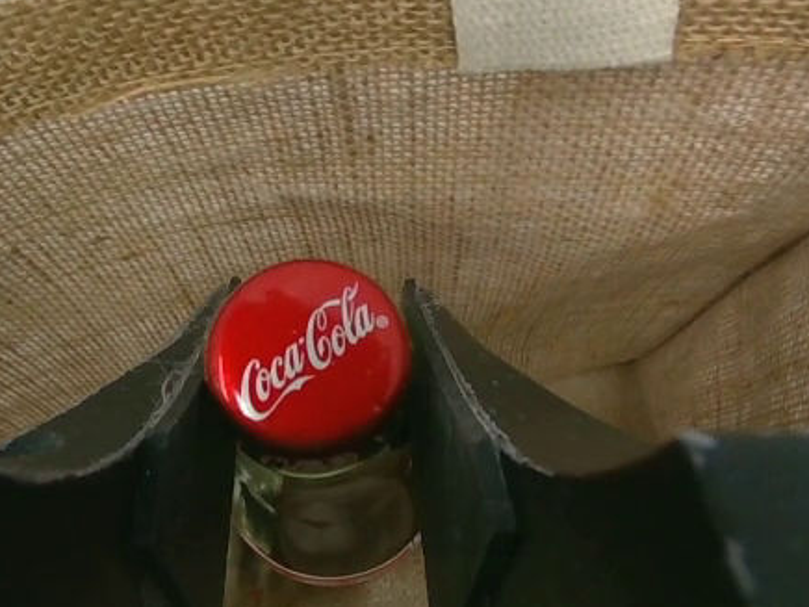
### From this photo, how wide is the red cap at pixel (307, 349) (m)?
0.030 metres.

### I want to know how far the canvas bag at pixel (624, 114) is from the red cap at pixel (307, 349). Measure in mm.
83 millimetres.

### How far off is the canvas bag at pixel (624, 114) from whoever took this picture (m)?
0.146 metres.

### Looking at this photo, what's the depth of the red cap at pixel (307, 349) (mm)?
111 millimetres.

